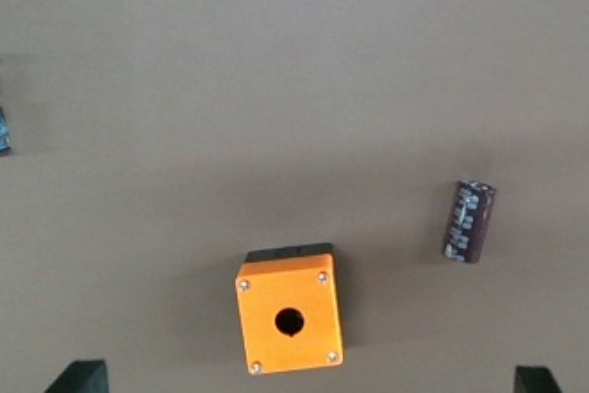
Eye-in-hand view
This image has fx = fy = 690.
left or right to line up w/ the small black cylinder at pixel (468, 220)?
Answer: right
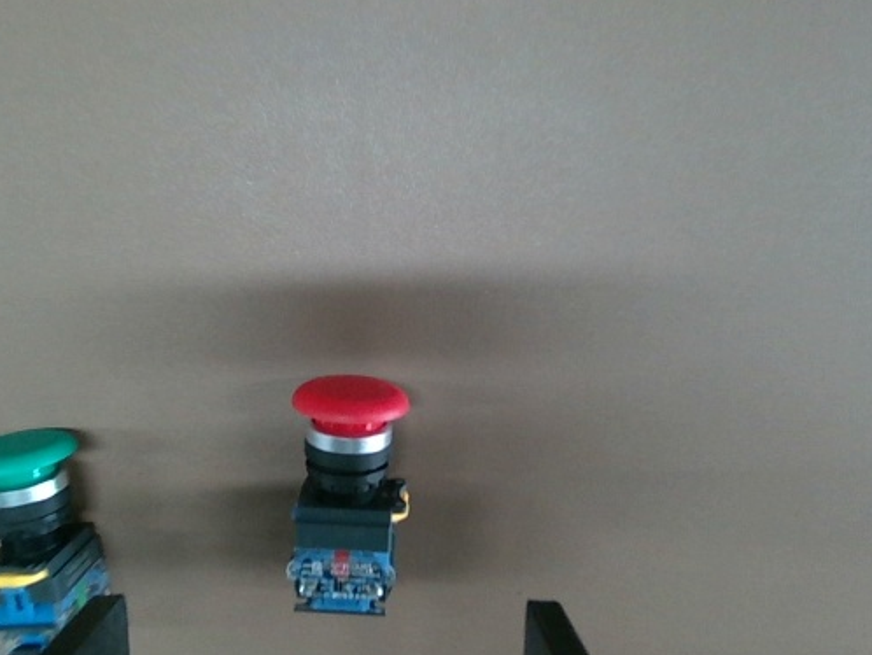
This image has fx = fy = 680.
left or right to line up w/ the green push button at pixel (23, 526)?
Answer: left
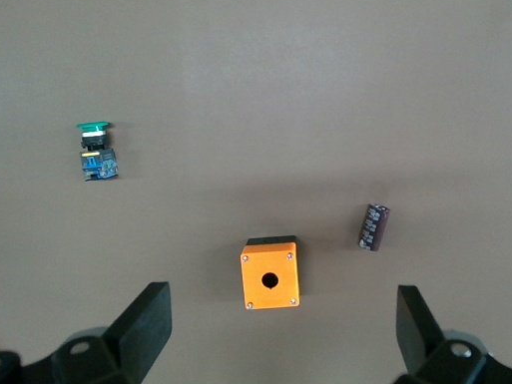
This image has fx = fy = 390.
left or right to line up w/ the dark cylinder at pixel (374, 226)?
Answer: right
